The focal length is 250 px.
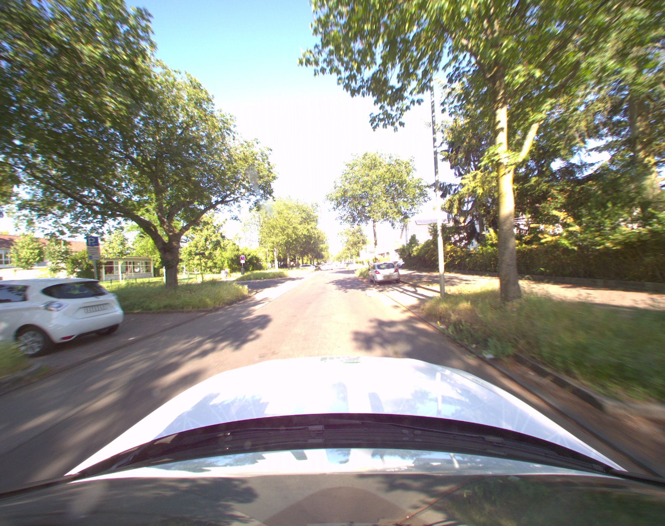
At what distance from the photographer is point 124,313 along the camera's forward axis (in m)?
6.49

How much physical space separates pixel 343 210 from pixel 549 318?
1990cm

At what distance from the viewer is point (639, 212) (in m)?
8.46

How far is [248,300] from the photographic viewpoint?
1196cm

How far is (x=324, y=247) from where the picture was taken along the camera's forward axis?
70.9m

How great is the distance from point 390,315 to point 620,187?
9.68 meters

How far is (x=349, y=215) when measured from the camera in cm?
2212

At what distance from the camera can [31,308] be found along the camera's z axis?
504 centimetres

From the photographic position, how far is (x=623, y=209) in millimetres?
8905

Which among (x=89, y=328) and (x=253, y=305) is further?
(x=253, y=305)

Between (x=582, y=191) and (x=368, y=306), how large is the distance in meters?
10.4

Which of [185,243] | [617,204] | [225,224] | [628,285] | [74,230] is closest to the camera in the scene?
[628,285]

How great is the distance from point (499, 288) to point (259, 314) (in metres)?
6.60

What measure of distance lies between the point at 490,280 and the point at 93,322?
14741mm

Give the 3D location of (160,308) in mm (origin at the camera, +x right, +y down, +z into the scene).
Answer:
(-6873, 1786, 9701)

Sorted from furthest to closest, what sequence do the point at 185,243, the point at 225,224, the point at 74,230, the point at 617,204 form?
the point at 185,243, the point at 225,224, the point at 74,230, the point at 617,204

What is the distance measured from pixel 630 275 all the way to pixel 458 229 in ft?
43.0

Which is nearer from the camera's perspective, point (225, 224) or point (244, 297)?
point (244, 297)

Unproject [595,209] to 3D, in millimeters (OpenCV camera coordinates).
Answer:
(9835, -1949, 9469)

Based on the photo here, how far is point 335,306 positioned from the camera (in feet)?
28.9

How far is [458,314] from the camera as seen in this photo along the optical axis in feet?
17.7

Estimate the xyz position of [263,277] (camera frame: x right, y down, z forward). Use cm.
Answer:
(-841, 182, 2832)

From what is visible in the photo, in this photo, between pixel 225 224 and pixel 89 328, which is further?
pixel 225 224
